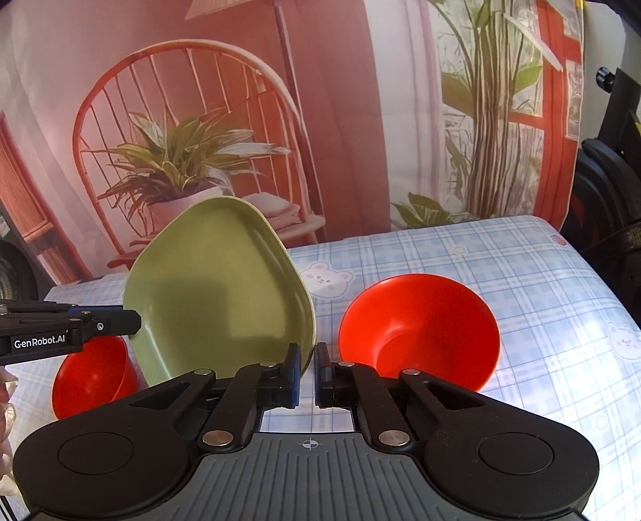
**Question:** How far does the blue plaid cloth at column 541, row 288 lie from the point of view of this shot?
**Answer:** 10 in

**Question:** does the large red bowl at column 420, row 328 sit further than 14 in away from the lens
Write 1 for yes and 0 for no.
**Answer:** 0

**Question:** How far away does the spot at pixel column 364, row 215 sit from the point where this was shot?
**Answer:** 20 in

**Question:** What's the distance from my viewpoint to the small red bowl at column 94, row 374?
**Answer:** 11 in

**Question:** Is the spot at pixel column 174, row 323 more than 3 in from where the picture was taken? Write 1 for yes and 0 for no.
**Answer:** 1

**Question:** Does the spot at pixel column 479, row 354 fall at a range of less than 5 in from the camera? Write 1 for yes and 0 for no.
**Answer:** 0

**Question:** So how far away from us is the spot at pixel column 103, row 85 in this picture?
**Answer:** 12 in

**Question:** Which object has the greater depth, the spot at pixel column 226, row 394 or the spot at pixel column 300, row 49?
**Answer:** The spot at pixel column 300, row 49

